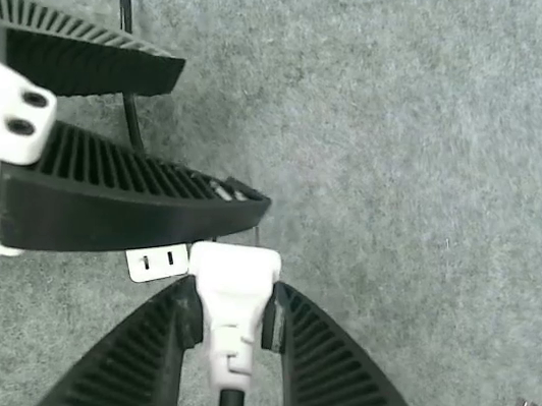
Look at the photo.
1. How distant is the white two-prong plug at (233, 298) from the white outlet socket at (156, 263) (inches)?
Close to 5.4 inches.
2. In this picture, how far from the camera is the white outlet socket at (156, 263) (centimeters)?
Roughly 24.7 centimeters.
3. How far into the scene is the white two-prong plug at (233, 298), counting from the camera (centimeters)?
Maybe 12.1 centimeters.
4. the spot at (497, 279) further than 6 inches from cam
yes
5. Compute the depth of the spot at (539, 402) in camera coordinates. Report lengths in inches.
Close to 13.0 inches.
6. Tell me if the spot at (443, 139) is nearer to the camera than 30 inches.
yes
